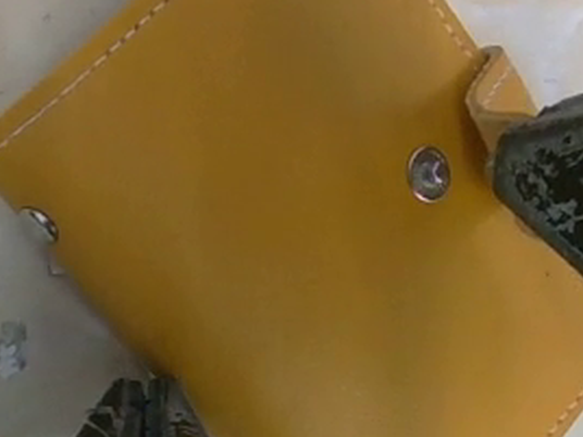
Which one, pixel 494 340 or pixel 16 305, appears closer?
pixel 16 305

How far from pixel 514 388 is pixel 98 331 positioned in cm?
7.5

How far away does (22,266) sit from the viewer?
142mm

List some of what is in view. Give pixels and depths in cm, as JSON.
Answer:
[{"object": "metal snap", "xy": [429, 172], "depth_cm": 16.4}]

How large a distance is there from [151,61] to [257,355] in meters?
0.049

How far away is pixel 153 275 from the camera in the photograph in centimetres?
14.3

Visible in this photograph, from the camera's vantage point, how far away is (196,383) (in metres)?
0.148

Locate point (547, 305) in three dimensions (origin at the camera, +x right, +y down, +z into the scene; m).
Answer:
(0.045, 0.016, 0.176)

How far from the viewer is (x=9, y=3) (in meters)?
0.142

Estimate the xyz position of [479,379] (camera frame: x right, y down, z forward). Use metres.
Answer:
(0.032, 0.028, 0.170)

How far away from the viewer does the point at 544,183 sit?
0.132 meters

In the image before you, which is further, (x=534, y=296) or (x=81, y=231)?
(x=534, y=296)

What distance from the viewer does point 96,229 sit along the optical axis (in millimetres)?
139

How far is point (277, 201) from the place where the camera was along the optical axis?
0.497 feet

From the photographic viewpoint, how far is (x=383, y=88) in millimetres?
160

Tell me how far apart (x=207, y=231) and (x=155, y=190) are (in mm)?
11

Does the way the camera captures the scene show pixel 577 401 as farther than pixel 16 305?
Yes
